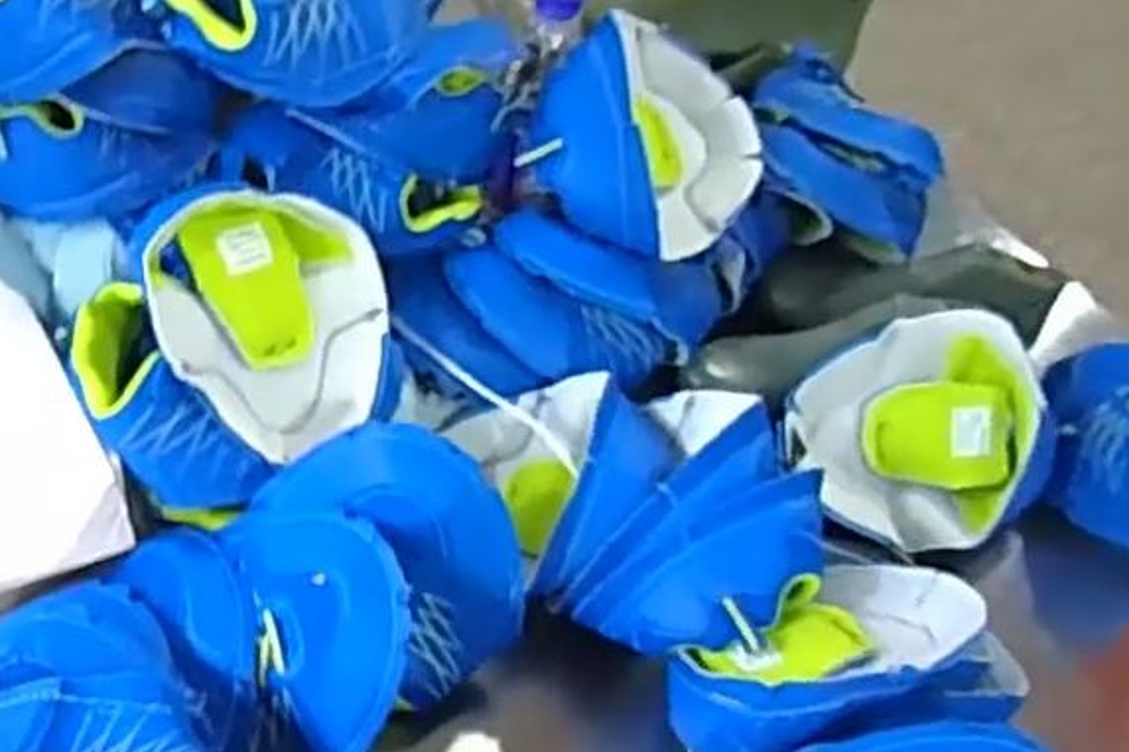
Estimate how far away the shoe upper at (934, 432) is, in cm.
82.9
